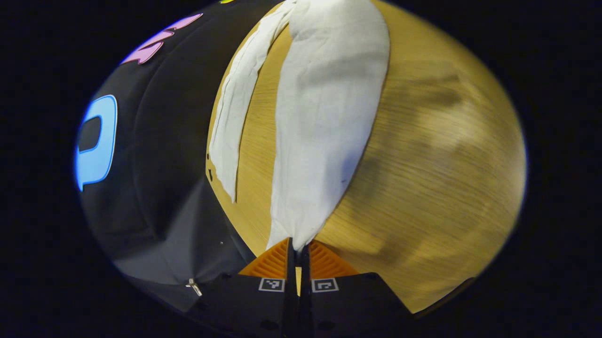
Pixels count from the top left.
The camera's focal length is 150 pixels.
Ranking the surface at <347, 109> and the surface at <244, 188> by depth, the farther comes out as the surface at <244, 188>.
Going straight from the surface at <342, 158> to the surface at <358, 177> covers 1.8 cm.
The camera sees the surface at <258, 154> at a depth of 18.8 cm.
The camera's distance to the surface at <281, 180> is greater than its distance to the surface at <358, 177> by 5.2 cm.
